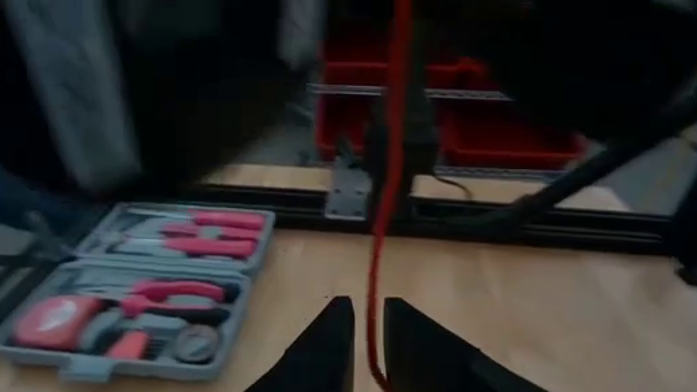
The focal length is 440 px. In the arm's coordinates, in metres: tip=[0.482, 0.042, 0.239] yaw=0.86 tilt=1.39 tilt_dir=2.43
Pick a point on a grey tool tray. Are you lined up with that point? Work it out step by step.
Grey tool tray: pixel (140, 287)
Spot straight below the gripper: below the picture
Gap right in the picture: about -0.195 m
Gap up in the picture: about 0.262 m
Picture right, in the arm's axes = (cos(yaw), sin(yaw)) = (cos(0.86), sin(0.86)) = (0.652, 0.758)
Picture up, in the arm's axes = (-sin(yaw), cos(yaw)) = (-0.758, 0.652)
Move = gap right * picture right + gap up * picture up = -0.195 * (0.652, 0.758) + 0.262 * (-0.758, 0.652) = (-0.326, 0.023) m
Goal = tip + move = (0.482, 0.042) + (-0.326, 0.023) = (0.156, 0.065) m
Length of the move = sqrt((-0.326)^2 + 0.023^2) = 0.327 m
Lined up (within 0.02 m)? 0.327 >= 0.02, so no
